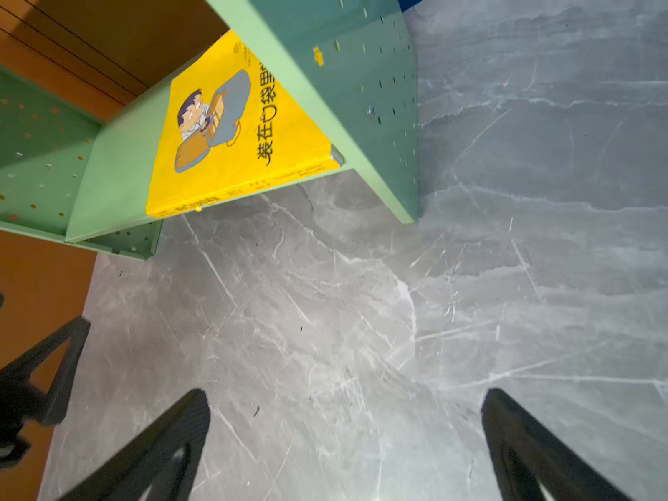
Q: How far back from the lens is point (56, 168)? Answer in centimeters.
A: 43.5 centimeters
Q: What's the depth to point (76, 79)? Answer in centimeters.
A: 46.0 centimeters
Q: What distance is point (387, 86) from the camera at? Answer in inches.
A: 8.6 inches
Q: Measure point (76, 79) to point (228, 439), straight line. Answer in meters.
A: 0.562 meters
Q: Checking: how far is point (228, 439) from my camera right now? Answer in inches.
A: 13.1 inches
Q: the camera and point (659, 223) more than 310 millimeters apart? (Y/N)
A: N
